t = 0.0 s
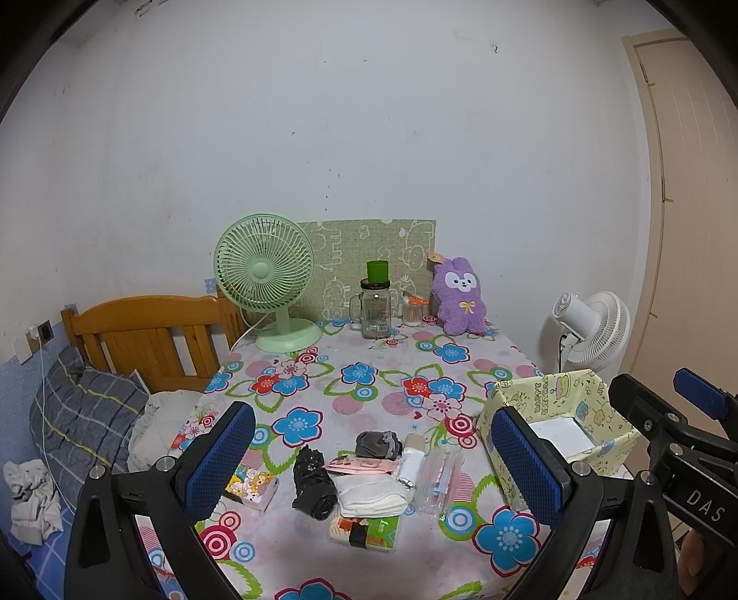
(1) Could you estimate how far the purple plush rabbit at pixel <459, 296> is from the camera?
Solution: around 70.8 cm
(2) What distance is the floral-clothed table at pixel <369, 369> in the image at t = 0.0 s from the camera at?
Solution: around 57.6 cm
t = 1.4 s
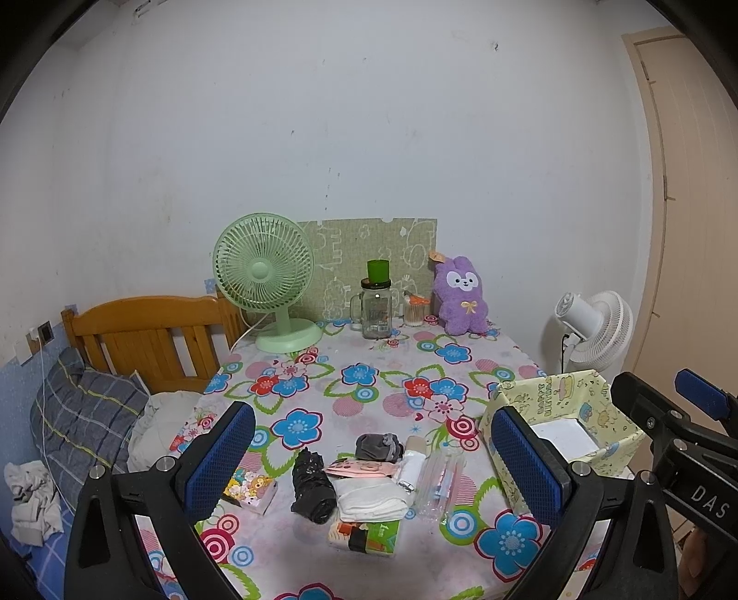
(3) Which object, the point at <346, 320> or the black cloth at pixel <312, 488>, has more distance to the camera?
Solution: the point at <346, 320>
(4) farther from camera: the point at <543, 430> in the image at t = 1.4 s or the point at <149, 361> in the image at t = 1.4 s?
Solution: the point at <149, 361> in the image at t = 1.4 s
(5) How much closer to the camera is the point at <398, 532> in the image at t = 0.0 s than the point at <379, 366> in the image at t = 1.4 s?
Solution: 32.9 cm
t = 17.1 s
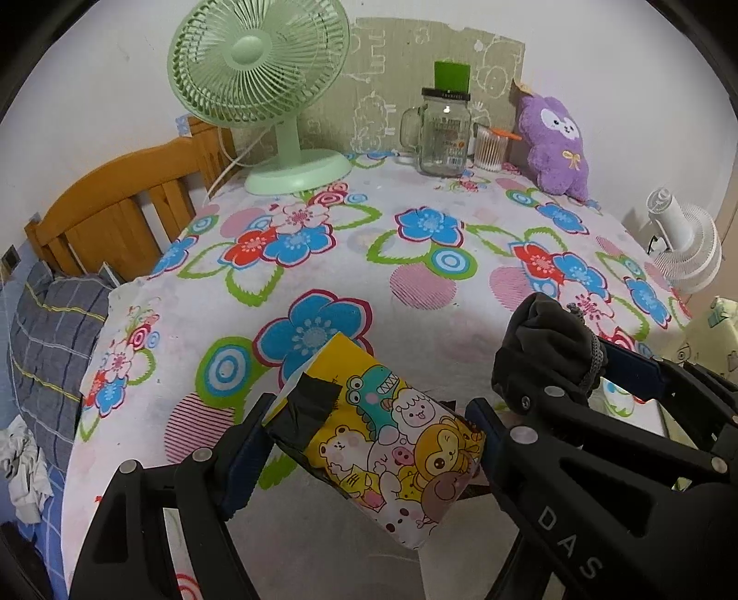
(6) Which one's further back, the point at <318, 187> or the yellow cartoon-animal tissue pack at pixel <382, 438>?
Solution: the point at <318, 187>
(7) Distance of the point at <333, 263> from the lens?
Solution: around 24.6 cm
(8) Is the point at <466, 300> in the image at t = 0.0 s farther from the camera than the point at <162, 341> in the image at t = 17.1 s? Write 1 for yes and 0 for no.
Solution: 1
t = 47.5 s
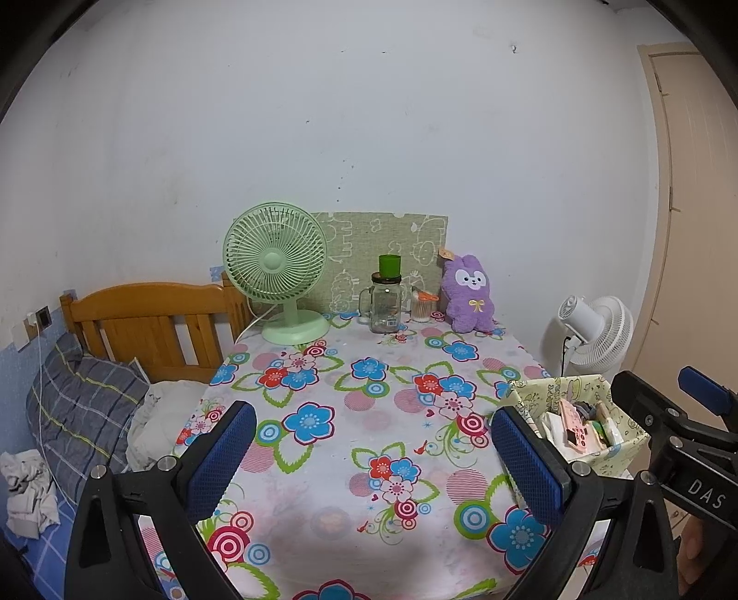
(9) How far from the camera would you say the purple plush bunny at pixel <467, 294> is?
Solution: around 70.2 cm
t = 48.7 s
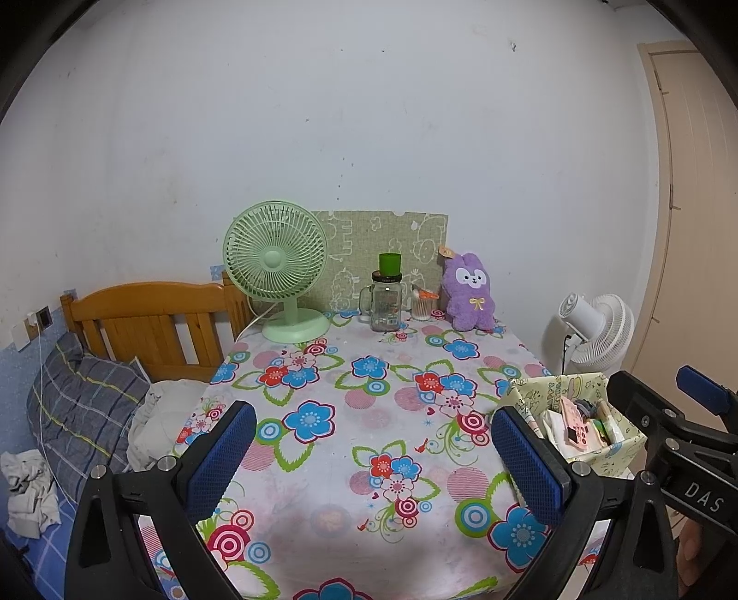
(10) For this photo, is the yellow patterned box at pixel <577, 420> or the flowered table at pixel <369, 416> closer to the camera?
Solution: the yellow patterned box
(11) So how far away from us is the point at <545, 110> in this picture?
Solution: around 58.0 cm
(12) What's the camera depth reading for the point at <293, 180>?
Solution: around 65.6 cm
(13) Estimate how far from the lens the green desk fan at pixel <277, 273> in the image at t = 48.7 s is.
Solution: around 53.0 cm
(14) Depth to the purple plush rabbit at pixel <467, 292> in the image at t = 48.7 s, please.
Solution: around 70.1 cm
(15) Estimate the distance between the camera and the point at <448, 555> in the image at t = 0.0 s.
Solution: around 22.0 cm
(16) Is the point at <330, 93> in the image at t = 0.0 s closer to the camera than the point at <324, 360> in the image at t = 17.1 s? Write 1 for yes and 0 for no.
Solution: 0
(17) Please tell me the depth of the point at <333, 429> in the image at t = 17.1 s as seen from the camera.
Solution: around 9.3 cm
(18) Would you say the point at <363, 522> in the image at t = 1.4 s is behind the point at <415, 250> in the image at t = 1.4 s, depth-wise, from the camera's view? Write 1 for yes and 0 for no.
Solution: 0
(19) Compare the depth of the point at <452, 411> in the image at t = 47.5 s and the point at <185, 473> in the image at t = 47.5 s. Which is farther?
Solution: the point at <452, 411> in the image at t = 47.5 s
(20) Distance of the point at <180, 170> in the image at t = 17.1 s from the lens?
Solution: around 41.7 cm
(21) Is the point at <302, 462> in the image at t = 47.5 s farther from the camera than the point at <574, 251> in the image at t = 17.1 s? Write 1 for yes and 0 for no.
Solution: 1
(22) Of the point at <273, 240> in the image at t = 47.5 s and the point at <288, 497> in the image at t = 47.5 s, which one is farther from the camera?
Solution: the point at <273, 240> in the image at t = 47.5 s
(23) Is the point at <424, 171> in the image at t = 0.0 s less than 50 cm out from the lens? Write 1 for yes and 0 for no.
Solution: 0
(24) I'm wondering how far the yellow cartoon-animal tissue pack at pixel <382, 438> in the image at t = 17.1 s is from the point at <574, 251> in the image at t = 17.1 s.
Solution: around 31.9 cm
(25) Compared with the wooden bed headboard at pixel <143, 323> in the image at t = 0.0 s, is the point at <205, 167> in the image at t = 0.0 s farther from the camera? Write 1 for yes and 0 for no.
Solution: 0
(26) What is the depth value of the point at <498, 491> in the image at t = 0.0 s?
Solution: around 29.2 cm
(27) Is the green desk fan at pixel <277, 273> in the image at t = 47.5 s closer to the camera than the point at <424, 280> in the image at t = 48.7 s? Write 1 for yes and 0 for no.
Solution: 1
